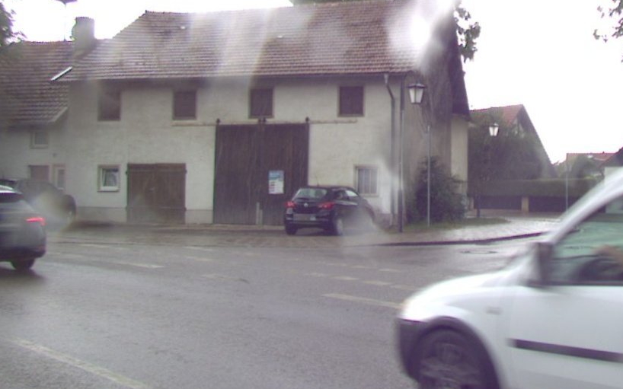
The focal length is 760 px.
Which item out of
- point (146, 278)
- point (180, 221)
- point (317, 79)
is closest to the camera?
point (146, 278)

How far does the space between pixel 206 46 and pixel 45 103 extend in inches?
268

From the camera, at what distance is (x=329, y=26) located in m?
30.7

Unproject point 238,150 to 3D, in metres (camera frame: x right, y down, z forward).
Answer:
(-2.58, -1.57, 28.07)

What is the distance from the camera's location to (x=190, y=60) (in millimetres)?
29732

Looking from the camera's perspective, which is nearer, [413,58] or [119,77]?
[413,58]

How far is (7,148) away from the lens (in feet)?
104

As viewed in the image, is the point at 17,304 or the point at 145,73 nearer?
the point at 17,304

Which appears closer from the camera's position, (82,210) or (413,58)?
(413,58)

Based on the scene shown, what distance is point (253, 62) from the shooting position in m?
28.5

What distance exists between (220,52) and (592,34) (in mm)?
18374

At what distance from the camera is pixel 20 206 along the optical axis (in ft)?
39.1

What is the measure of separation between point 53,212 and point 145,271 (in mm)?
1934

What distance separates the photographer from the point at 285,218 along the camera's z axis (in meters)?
22.3

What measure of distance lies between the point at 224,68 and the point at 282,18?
5195mm

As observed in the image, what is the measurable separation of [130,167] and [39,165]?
159 inches

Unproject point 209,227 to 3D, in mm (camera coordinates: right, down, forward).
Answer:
(-3627, 1147, 28522)

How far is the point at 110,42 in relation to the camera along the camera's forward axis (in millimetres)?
33174

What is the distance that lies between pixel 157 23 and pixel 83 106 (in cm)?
621

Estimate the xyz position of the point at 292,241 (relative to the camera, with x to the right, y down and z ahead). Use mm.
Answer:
(-464, 1191, 20320)

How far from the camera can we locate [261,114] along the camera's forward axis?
27.9m

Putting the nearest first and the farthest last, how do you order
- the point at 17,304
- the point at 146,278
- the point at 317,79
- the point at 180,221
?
the point at 17,304, the point at 146,278, the point at 317,79, the point at 180,221

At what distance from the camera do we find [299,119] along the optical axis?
2730cm
